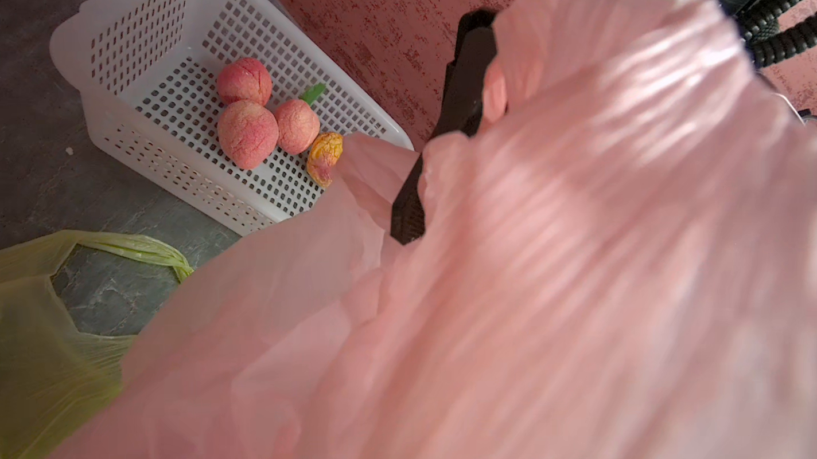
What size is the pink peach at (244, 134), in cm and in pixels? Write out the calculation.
Real size: about 6.4 cm
Endpoints: (225, 153), (268, 111)
Apparent size = sqrt((268 - 225)^2 + (153 - 111)^2) = 60 px
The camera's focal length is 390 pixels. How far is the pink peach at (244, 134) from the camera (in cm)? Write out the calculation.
Distance from the camera = focal length * real size / apparent size = 390 * 6.4 / 60 = 41.6 cm
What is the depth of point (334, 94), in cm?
53.1
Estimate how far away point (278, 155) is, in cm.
51.2
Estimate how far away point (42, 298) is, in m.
0.266
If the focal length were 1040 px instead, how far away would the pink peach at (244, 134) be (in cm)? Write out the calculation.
Distance from the camera = focal length * real size / apparent size = 1040 * 6.4 / 60 = 110.9 cm
